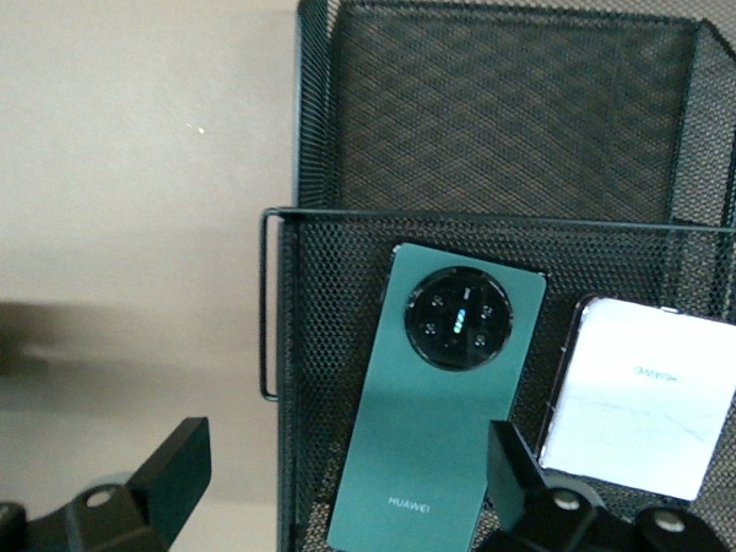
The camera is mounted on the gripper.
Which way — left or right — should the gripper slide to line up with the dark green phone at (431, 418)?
right
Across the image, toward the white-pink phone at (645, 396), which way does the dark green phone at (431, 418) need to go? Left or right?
right
